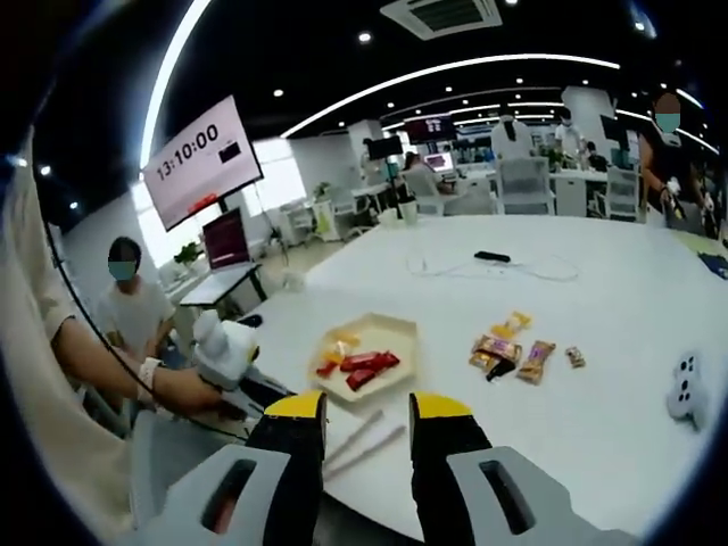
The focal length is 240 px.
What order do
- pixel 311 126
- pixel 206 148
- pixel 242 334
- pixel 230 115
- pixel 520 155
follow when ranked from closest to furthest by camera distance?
pixel 242 334 < pixel 230 115 < pixel 206 148 < pixel 520 155 < pixel 311 126

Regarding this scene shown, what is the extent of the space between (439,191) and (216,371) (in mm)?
2146

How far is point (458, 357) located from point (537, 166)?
5.730ft

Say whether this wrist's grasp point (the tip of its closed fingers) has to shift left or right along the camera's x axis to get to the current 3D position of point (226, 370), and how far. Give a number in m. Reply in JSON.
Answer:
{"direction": "left", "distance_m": 0.160}

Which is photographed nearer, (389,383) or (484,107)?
(389,383)

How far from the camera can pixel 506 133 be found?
1658mm

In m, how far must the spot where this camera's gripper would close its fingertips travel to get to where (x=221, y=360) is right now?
0.19

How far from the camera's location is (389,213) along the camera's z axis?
118.8 centimetres

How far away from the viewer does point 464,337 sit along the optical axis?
411mm

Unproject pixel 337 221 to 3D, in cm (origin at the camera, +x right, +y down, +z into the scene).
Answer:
(-53.7, -105.0, 402.9)

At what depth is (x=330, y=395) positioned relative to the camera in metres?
0.38

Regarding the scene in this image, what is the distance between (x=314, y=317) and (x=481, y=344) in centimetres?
41.9

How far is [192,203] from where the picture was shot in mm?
737

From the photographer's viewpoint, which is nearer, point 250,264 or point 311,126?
point 250,264

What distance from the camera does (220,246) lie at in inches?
35.55

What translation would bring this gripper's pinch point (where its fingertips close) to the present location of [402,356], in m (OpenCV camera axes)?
(0.048, 0.077, 0.282)

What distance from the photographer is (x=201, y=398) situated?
7.94 inches

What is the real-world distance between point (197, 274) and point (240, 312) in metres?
1.00

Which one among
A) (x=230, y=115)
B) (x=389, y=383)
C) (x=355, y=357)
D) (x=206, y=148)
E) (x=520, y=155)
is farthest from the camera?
(x=520, y=155)

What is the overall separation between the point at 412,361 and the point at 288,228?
4.74 meters

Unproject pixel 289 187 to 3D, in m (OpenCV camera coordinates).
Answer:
(-1.822, -2.197, 5.041)

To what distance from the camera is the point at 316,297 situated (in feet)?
2.37

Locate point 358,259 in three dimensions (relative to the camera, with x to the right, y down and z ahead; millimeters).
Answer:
(-36, -85, 915)

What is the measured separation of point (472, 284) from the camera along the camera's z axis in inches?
21.92

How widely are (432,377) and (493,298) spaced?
0.24 m

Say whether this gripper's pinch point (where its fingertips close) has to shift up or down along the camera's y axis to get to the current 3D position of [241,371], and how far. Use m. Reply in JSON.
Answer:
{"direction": "down", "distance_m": 0.041}

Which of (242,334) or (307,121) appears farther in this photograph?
(307,121)
